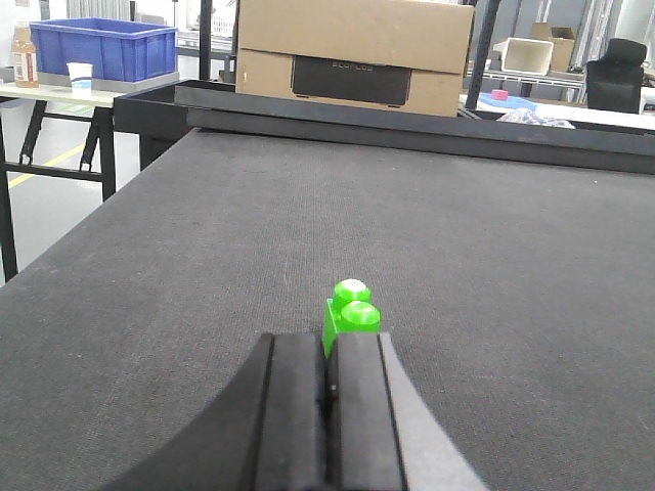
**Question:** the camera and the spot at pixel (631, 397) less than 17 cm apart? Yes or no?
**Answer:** no

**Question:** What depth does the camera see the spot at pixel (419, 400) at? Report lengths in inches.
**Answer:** It's about 3.5 in away.

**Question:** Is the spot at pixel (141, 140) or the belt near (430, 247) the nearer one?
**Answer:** The belt near (430, 247) is in front.

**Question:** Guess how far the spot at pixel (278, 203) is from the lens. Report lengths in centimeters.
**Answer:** Somewhere near 69.1 cm.

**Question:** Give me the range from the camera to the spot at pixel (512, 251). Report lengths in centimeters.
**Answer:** It's roughly 60.8 cm from the lens.

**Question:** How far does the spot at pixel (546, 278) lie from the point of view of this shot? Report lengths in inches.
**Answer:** Looks like 21.4 in.

